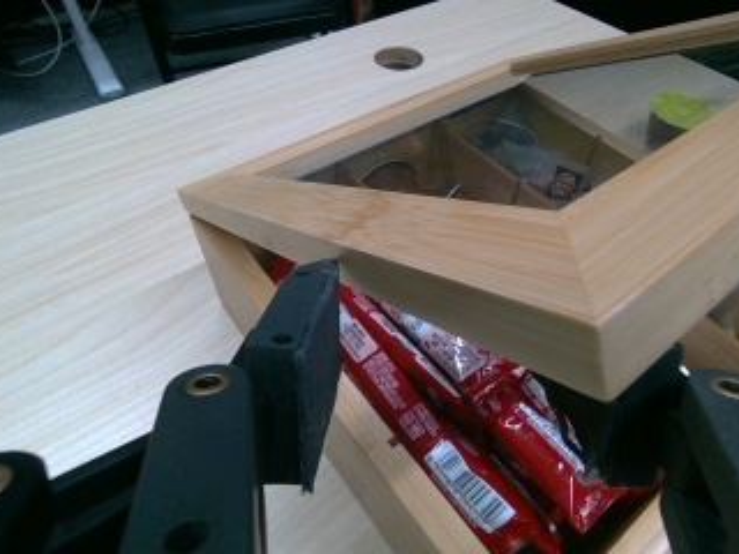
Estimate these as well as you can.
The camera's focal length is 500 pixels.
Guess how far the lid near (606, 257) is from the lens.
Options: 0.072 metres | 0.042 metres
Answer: 0.072 metres
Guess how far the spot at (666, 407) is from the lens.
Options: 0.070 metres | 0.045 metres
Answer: 0.070 metres
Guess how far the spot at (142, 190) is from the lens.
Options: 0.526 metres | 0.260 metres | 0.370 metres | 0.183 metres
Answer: 0.370 metres
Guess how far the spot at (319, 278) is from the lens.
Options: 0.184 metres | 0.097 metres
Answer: 0.097 metres
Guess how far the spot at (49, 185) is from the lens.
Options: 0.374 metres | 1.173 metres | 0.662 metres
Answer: 0.374 metres
